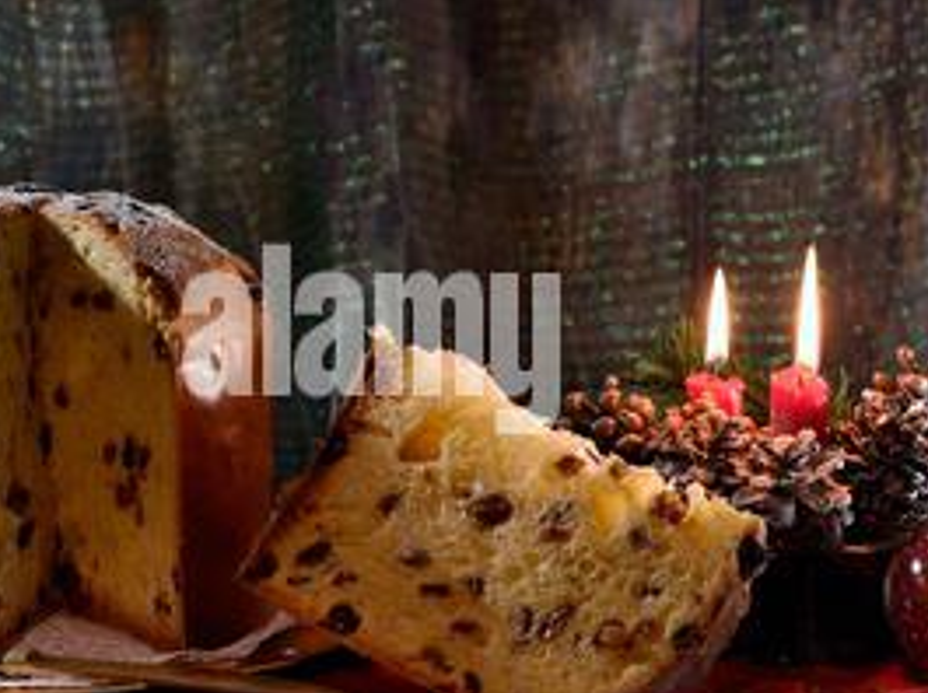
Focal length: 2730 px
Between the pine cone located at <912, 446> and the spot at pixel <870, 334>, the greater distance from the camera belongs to the spot at pixel <870, 334>.
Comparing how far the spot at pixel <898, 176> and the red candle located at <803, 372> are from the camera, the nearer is the red candle located at <803, 372>.
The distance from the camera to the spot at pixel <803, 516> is 89.7 centimeters.
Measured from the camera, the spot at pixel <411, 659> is 84.1 centimeters away.
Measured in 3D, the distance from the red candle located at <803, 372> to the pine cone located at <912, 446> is 4.5 centimeters.
